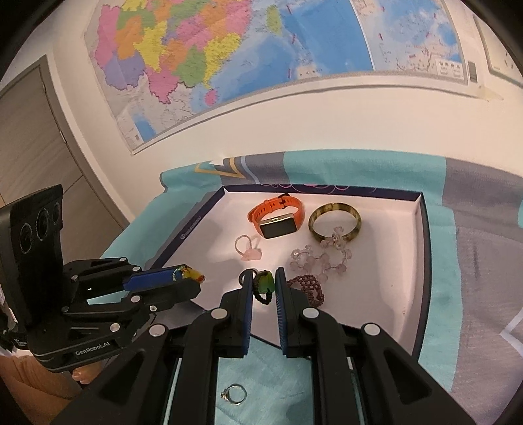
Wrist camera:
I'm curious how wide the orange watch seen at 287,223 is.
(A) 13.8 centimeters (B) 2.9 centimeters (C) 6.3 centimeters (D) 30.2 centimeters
C
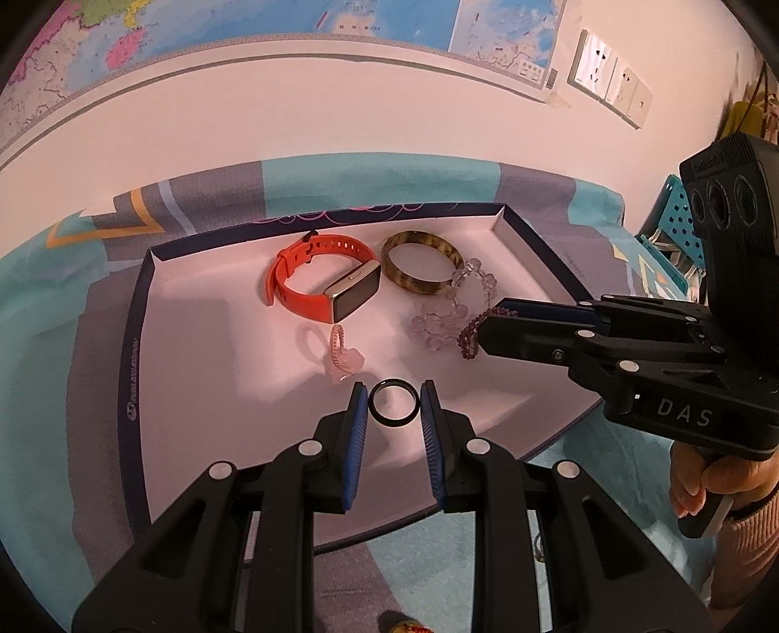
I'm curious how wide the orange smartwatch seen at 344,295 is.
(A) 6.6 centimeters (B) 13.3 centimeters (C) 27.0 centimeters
A
